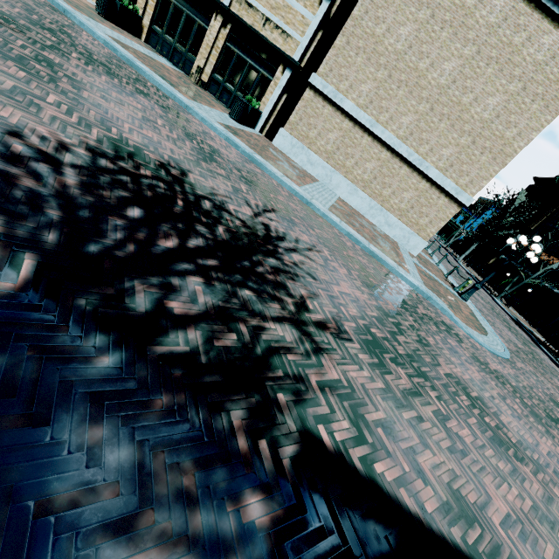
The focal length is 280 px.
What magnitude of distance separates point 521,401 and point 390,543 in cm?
705

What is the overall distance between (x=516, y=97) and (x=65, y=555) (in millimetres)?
16789

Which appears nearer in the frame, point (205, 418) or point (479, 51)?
point (205, 418)

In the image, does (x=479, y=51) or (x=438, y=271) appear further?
(x=438, y=271)

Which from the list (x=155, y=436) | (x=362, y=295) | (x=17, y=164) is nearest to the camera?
(x=155, y=436)

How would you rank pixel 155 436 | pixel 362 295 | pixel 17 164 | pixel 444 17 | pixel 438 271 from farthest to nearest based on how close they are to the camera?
pixel 438 271, pixel 444 17, pixel 362 295, pixel 17 164, pixel 155 436

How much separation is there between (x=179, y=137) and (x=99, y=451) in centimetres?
671

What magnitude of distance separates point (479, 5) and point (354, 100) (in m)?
5.19

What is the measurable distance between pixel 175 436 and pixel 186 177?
443cm

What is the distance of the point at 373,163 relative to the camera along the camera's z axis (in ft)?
44.2

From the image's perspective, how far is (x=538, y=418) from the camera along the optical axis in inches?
263

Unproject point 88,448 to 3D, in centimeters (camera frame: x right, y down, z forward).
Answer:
(-105, 93, 154)

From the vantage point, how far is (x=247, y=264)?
4.04m

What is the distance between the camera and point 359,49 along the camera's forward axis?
1205cm

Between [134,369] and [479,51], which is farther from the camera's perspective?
[479,51]

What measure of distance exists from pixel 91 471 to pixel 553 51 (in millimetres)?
17317

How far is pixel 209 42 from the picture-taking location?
43.8ft

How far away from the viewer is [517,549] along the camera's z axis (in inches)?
116

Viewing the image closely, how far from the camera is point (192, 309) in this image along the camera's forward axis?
9.04 ft

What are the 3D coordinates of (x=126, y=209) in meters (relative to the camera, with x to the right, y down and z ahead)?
(-1.83, -0.84, 3.33)

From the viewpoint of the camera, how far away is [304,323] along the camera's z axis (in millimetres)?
3758

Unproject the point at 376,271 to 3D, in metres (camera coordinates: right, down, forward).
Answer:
(2.82, -0.24, 8.09)

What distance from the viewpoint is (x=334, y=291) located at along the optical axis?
5.16 m
